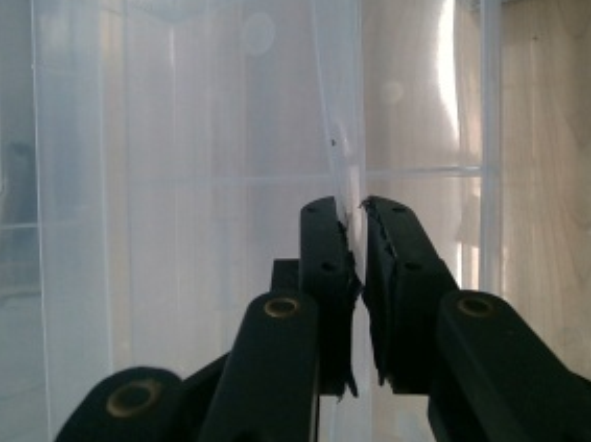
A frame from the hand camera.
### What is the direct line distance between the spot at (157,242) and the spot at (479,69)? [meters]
Measured in 3D, the distance from the spot at (157,242) to the spot at (479,69) is 0.205 meters.

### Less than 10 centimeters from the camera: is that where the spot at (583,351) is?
No

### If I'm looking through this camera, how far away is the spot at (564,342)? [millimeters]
Seen from the camera, the spot at (564,342) lies at a depth of 243 millimeters.

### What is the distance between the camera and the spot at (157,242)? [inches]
The distance between the lens and the spot at (157,242) is 9.5 inches.

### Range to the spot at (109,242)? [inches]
The camera sees the spot at (109,242) at a depth of 9.9 inches.

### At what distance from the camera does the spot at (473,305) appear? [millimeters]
The estimated depth of the spot at (473,305) from the camera is 74 millimeters.

